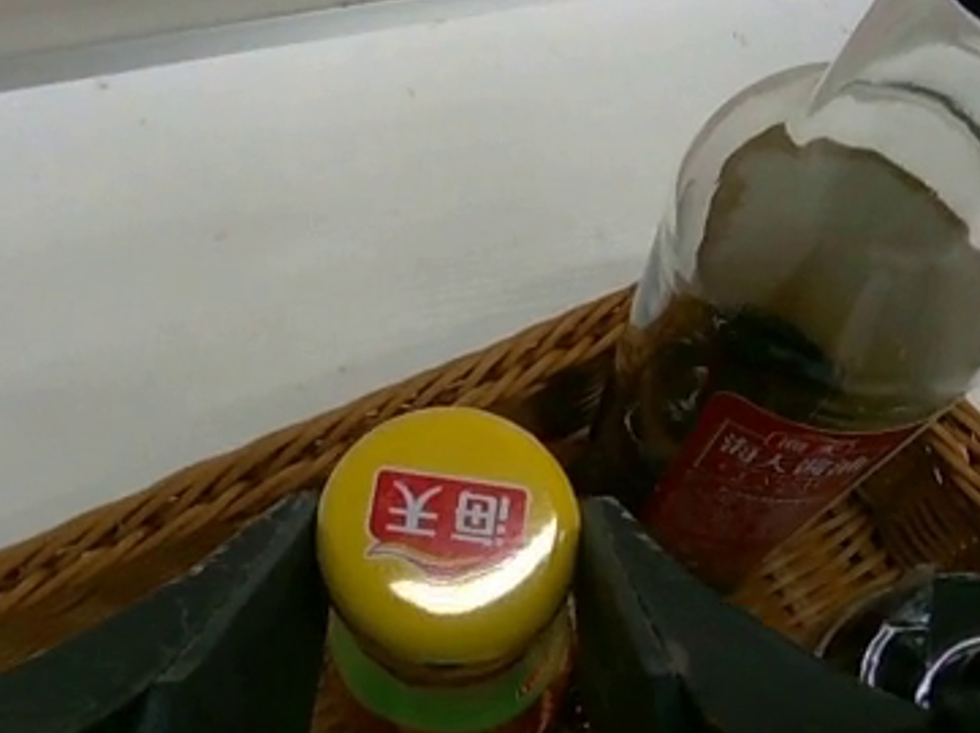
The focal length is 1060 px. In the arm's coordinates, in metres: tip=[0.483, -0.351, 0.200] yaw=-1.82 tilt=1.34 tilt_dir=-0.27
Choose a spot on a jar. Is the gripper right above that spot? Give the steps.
Jar: pixel (451, 511)
Where the gripper would land: (448, 521)
Offset right in the image ≈ 0.001 m
Offset up in the image ≈ -0.006 m
Image right, in the arm's axes = (cos(yaw), sin(yaw)) = (cos(-1.82), sin(-1.82)) = (-0.247, -0.969)
Image up, in the arm's axes = (-sin(yaw), cos(yaw)) = (0.969, -0.247)
Move = offset right × image right + offset up × image up = 0.001 × (-0.247, -0.969) + (-0.006) × (0.969, -0.247) = (-0.006, 0.001) m
New position = tip + move = (0.483, -0.351) + (-0.006, 0.001) = (0.477, -0.350) m
Length of the move = √((-0.006)² + 0.001²) = 0.006 m
Lined up (within 0.02 m)? 0.006 < 0.02, so yes
